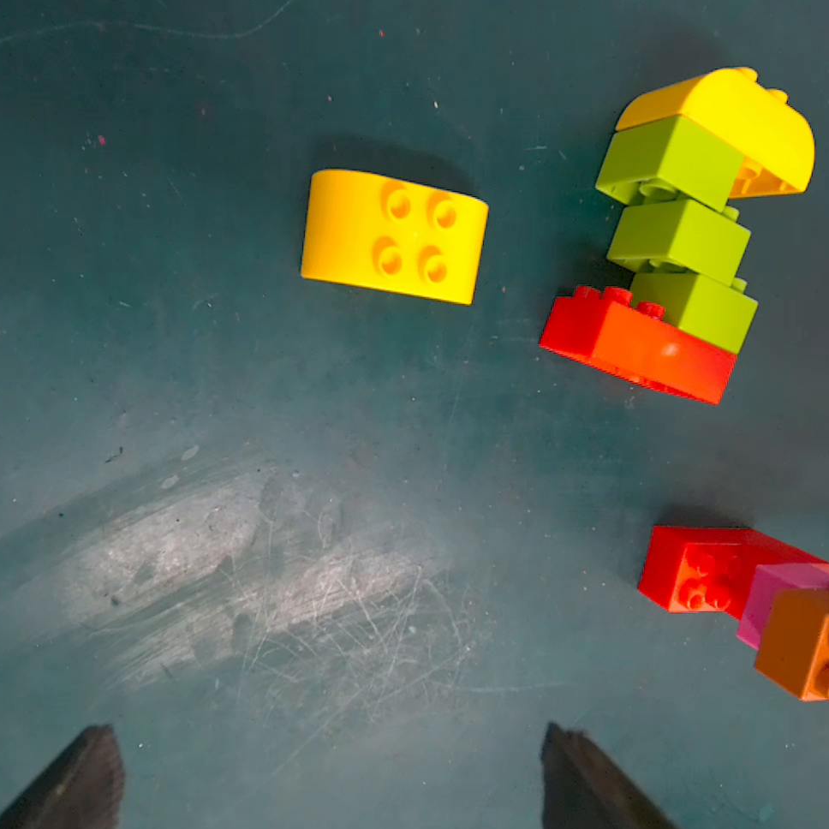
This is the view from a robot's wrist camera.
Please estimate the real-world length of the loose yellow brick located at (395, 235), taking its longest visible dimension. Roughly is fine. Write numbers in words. Six centimetres.
